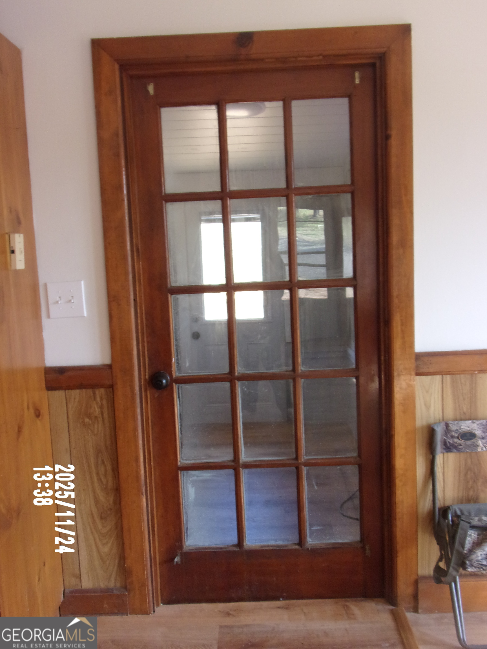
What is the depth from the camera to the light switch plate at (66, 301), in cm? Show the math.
Edges: (47, 299), (84, 299)
Actual span across the line of sight ≈ 13.4 cm
Span in pixels = 84 - 47 = 37 px
Focal length ≈ 620 px
Distance from the camera = focal length · actual span / span in pixels = 620 · 13.4 / 37 = 224.5 cm
